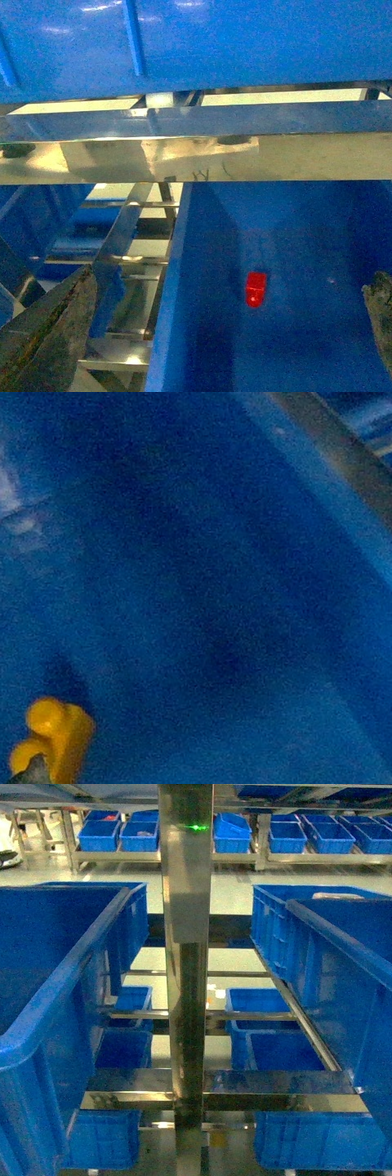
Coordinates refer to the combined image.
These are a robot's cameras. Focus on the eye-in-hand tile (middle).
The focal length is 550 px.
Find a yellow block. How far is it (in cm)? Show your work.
Pixel: (56, 742)
Edges: (29, 735), (84, 757)
Size in pixels = √((84 − 29)² + (757 − 735)²) = 59 px
Real size ≈ 4.4 cm
Distance = focal length × real size / size in pixels = 550 × 4.4 / 59 = 41.0 cm
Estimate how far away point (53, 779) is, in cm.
38.3
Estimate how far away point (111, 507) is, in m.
0.535
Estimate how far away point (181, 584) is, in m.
0.483
